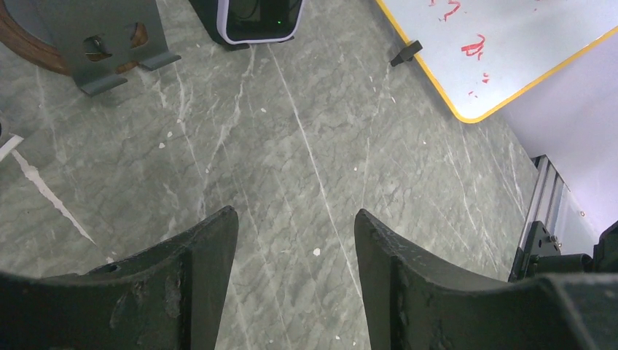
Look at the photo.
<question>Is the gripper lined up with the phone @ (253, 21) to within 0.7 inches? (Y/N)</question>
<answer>N</answer>
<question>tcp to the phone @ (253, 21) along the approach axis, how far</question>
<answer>about 185 millimeters</answer>
